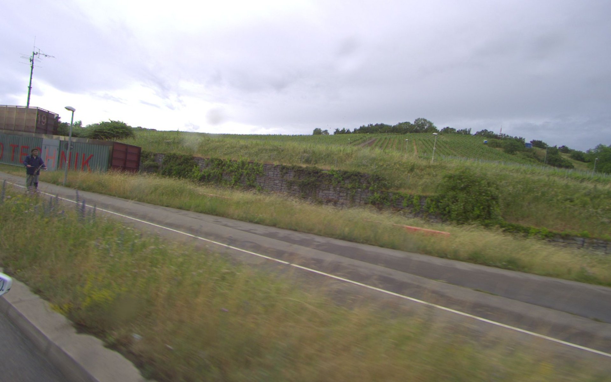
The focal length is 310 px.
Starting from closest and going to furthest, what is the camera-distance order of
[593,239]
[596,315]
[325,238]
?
1. [596,315]
2. [325,238]
3. [593,239]

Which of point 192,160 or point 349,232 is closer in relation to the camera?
point 349,232

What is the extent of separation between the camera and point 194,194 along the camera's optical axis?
17.1 m

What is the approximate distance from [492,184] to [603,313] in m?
12.3

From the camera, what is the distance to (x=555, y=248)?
474 inches

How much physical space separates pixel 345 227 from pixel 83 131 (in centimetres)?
3416

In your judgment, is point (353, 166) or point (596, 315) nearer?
point (596, 315)

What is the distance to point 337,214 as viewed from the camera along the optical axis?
14586mm

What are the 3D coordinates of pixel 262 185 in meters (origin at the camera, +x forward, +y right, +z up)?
(23.66, -3.33, 1.03)

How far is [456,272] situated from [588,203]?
14530 millimetres

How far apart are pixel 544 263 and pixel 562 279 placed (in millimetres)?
597

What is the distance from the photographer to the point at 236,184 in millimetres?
24439

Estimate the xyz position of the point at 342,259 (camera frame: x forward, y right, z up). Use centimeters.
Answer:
(845, 97, -154)

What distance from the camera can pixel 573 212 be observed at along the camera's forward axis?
55.7 ft

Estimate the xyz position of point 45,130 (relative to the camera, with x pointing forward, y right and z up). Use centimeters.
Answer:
(2896, -2414, 616)

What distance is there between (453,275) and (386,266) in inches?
72.8

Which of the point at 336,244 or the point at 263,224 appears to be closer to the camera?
the point at 336,244

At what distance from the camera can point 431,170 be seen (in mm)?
21870

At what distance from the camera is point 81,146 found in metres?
25.7

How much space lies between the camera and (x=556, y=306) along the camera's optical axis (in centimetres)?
683

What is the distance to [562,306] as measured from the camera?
6.83 metres

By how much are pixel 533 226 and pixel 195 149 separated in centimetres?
2646

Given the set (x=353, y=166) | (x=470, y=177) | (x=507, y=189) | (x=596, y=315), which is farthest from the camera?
(x=353, y=166)
